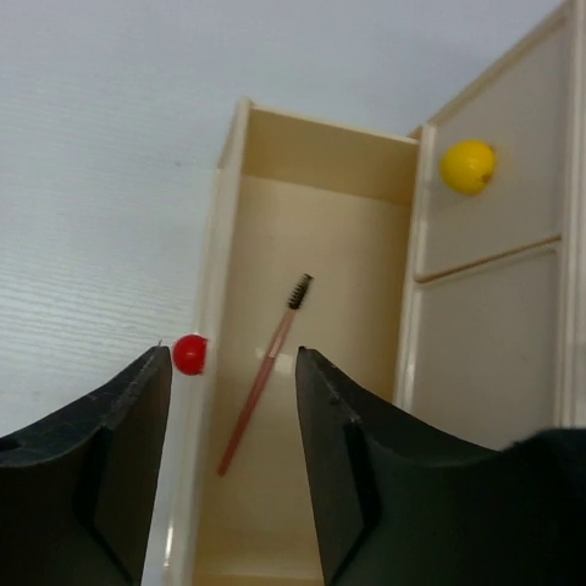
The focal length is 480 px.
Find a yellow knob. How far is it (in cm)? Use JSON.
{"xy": [468, 166], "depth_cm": 16.8}
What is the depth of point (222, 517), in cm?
25.2
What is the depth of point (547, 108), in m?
0.149
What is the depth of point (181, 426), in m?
0.255
